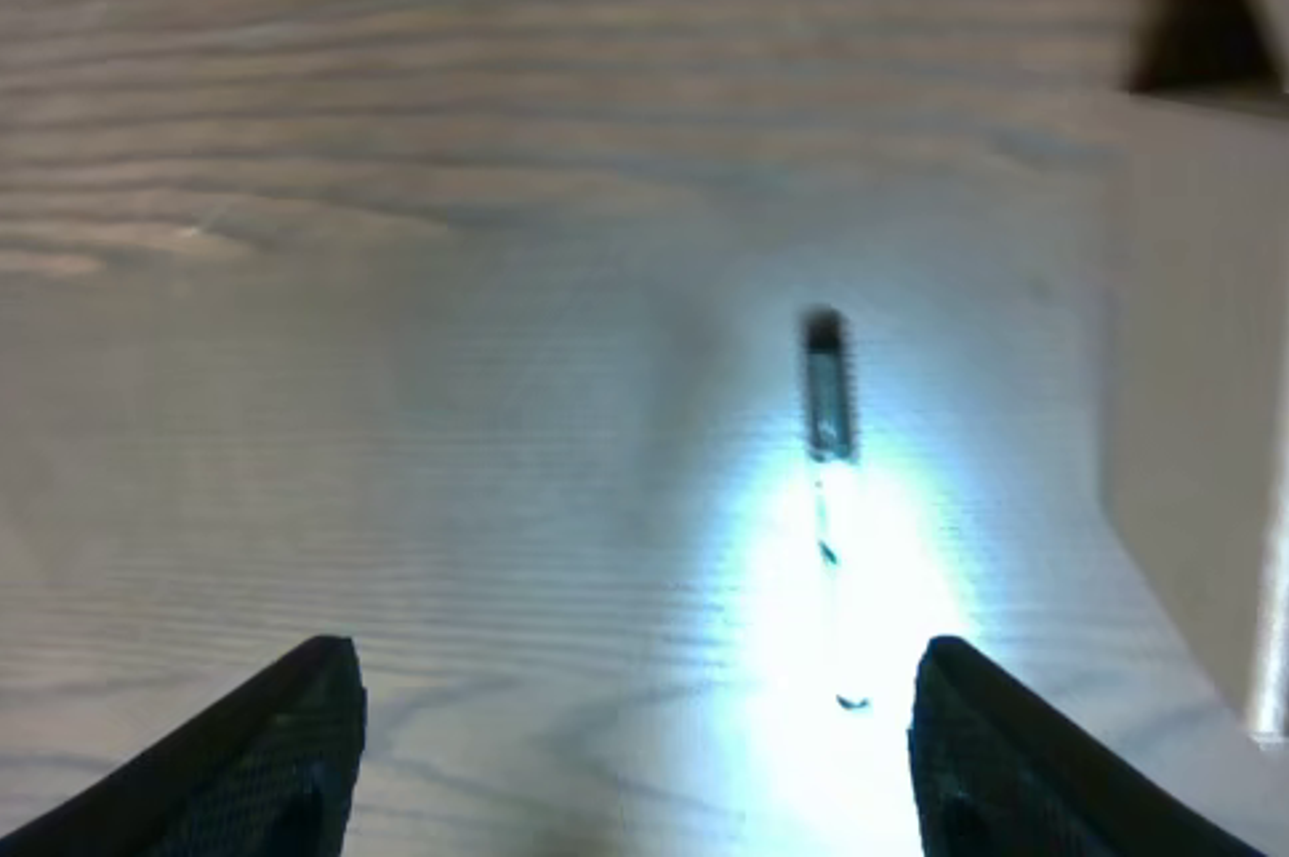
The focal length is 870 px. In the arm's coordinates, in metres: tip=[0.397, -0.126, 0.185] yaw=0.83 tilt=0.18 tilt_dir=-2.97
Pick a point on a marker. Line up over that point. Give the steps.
Marker: pixel (824, 389)
Going straight down, the gripper lands at: (710, 280)
Offset right in the image ≈ 0.038 m
Offset up in the image ≈ -0.033 m
Image right, in the arm's axes = (cos(yaw), sin(yaw)) = (cos(0.83), sin(0.83)) = (0.675, 0.738)
Image up, in the arm's axes = (-sin(yaw), cos(yaw)) = (-0.738, 0.675)
Move = offset right × image right + offset up × image up = 0.038 × (0.675, 0.738) + (-0.033) × (-0.738, 0.675) = (0.050, 0.006) m
Target = tip + move = (0.397, -0.126) + (0.050, 0.006) = (0.447, -0.120) m
Length of the move = √(0.050² + 0.006²) = 0.050 m
Lined up to begin with (within 0.02 m)? 0.050 ≥ 0.02, so no
